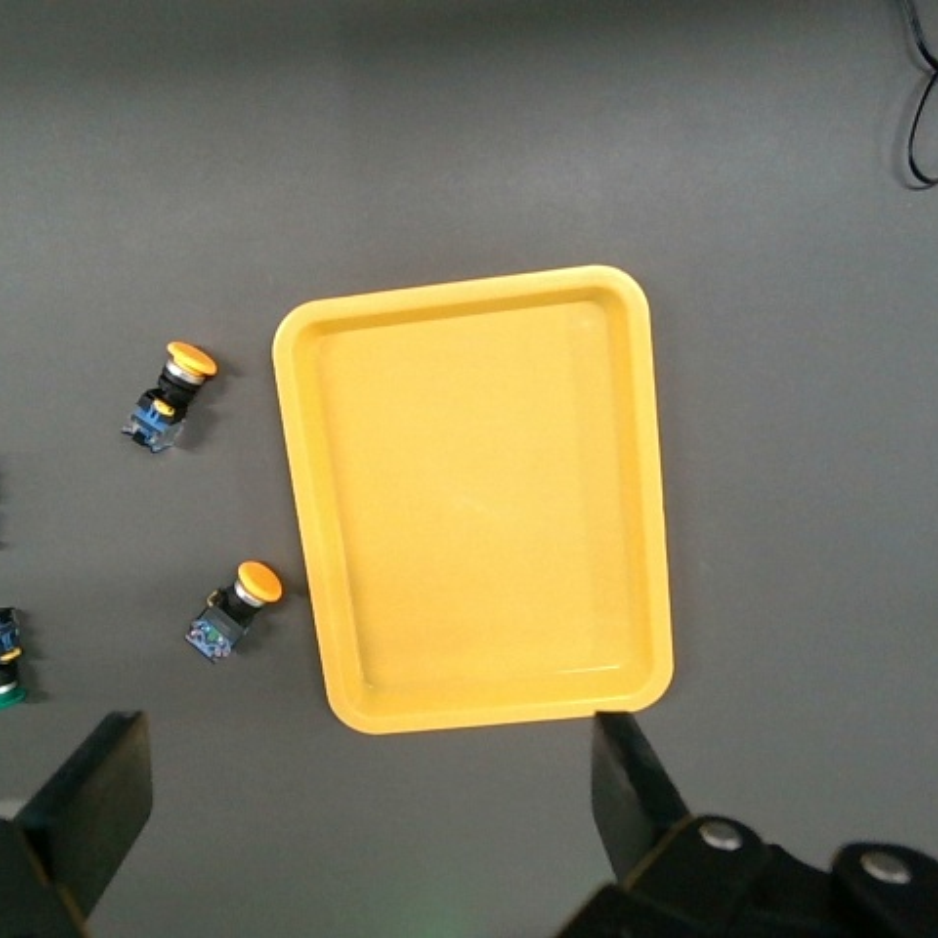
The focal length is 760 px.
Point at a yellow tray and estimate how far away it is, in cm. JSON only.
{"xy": [471, 421], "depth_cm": 56.6}
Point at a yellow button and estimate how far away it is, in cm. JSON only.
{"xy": [258, 581], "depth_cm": 57.9}
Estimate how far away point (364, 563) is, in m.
0.594
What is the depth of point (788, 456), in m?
0.558
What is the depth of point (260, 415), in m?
0.579
